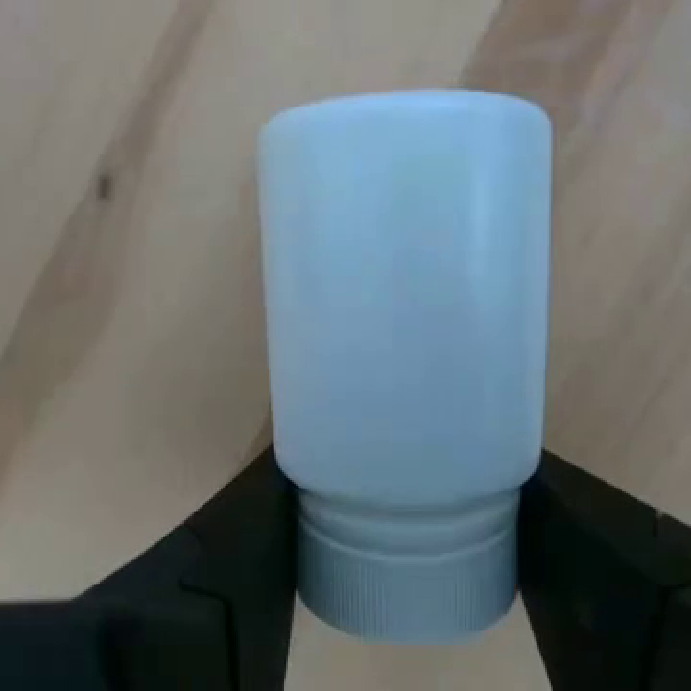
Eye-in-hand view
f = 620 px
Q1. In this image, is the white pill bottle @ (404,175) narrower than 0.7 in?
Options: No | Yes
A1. No

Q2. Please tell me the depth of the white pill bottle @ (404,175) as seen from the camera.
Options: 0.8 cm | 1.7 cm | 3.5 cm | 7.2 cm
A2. 7.2 cm

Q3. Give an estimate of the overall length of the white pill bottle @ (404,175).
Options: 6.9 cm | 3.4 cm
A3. 6.9 cm

